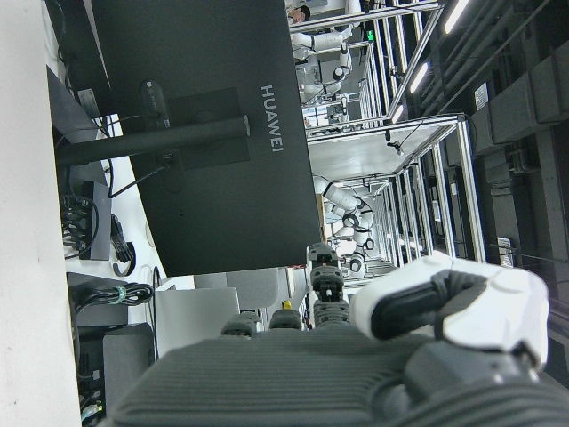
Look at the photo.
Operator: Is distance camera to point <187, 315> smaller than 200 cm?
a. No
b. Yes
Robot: b
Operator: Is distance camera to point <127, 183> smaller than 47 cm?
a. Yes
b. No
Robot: b
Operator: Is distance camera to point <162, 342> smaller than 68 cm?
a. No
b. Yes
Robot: a
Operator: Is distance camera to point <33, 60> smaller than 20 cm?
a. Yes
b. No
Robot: b
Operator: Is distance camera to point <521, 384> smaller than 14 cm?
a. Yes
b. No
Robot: a
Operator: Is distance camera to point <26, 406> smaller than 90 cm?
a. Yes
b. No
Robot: a
